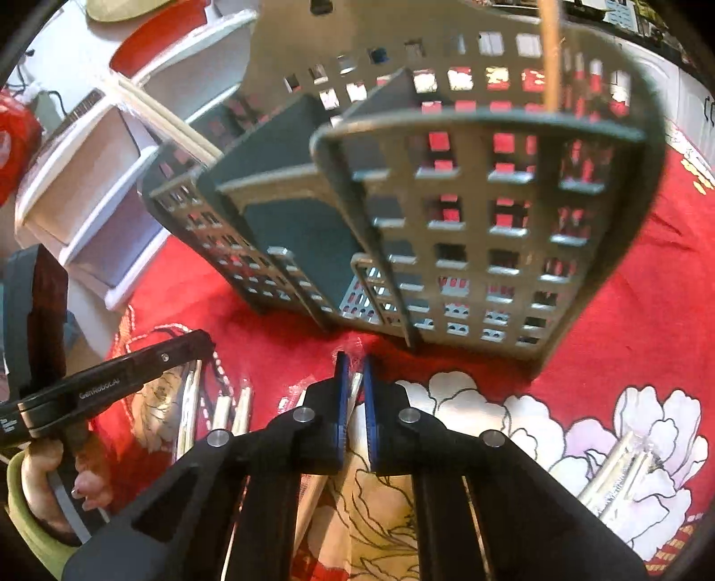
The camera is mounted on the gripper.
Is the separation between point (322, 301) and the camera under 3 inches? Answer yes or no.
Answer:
no
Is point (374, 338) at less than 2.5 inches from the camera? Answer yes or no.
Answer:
no
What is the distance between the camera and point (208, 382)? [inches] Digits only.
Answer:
6.4
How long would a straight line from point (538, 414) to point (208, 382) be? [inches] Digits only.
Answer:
7.6
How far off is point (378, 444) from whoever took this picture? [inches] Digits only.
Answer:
2.7
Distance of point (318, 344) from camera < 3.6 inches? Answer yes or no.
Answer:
no
